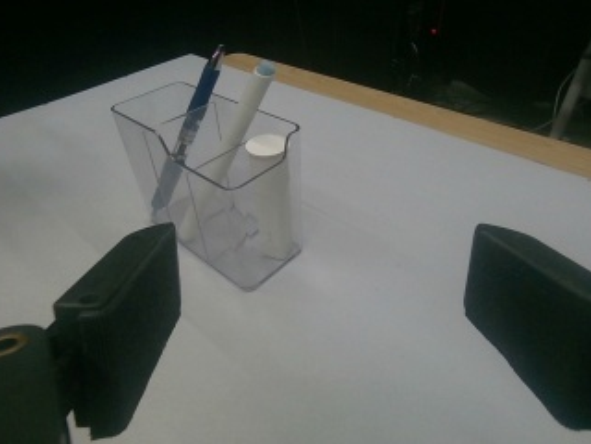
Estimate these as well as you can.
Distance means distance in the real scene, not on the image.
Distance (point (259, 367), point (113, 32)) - 36.0 in
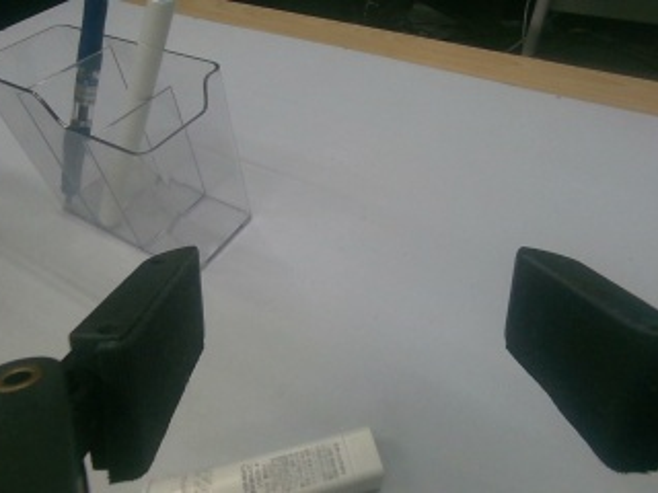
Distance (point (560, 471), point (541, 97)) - 11.6 in
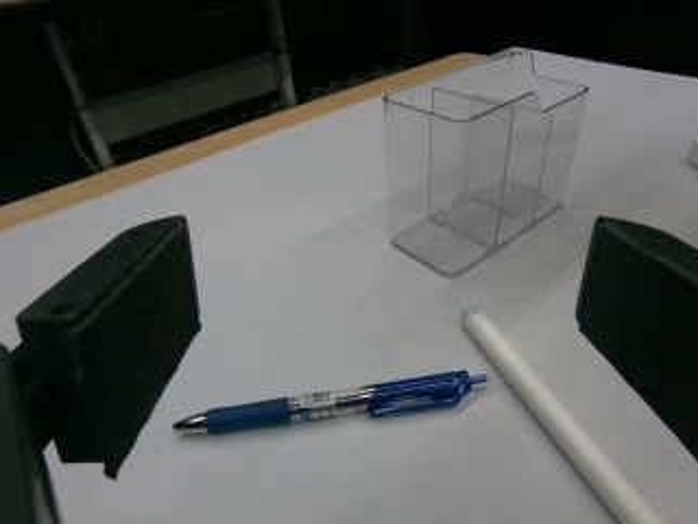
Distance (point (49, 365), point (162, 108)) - 75.9 in
